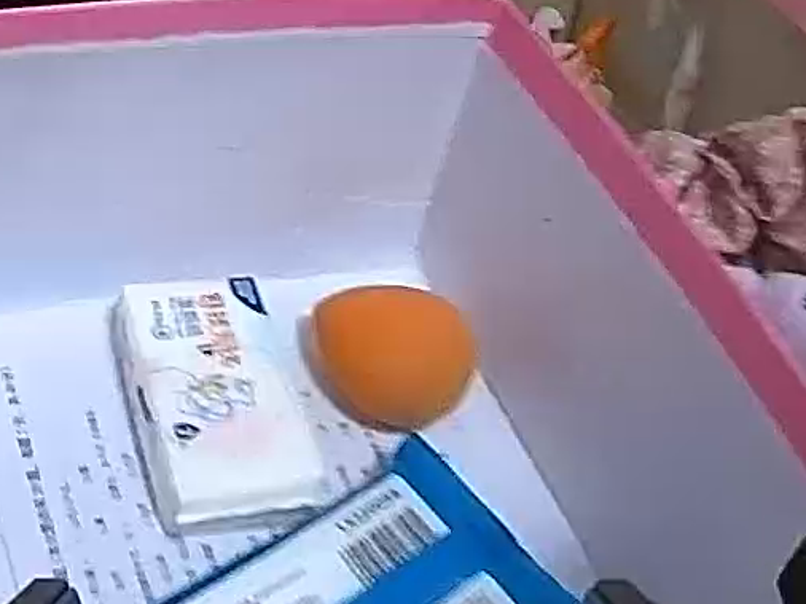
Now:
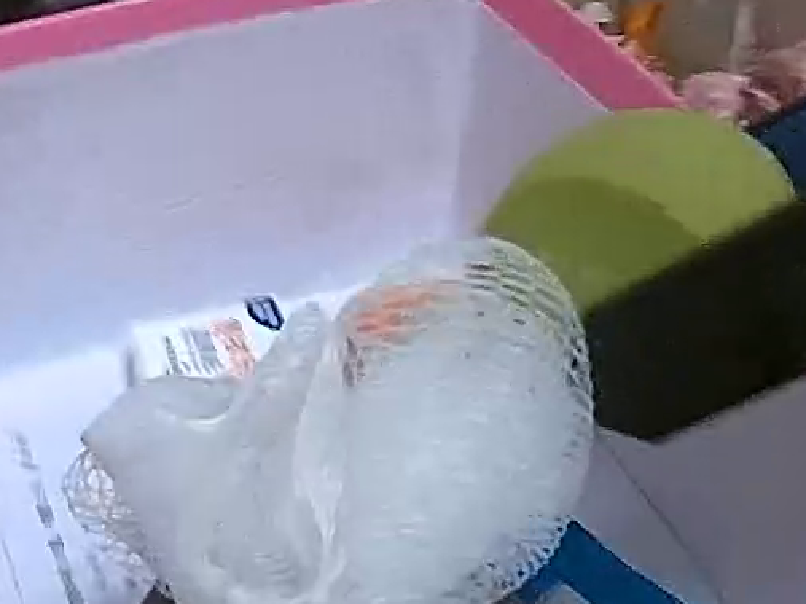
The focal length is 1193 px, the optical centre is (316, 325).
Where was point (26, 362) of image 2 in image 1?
[17, 303]
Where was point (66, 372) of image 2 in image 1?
[53, 318]
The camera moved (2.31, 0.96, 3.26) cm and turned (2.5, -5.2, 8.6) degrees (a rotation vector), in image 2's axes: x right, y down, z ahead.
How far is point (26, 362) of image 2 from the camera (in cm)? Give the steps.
Match in image 1: (17, 303)
Lens distortion: small
With the camera's turn undone = (17, 303) rotated by (-2.5, 5.2, -8.6) degrees = (133, 391)
Shift in x = 133 - 26 = 107 px
Pixels from centre = 133 - 316 = -183 px
Depth = (focal length * move right - pixels from centre * move ahead) / shift = (1193 * 2.31 - (-183) * 3.26) / 107 = (2755.83 - (-596.58)) / 107 = 3352.41 / 107 = 31.3 cm
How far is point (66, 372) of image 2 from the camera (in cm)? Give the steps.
Match in image 1: (53, 318)
Lens distortion: small
With the camera's turn undone = (53, 318) rotated by (-2.5, 5.2, -8.6) degrees = (170, 400)
Shift in x = 170 - 66 = 104 px
Pixels from centre = 170 - 316 = -146 px
Depth = (focal length * move right - pixels from centre * move ahead) / shift = (1193 * 2.31 - (-146) * 3.26) / 104 = (2755.83 - (-475.96)) / 104 = 3231.79 / 104 = 31.1 cm
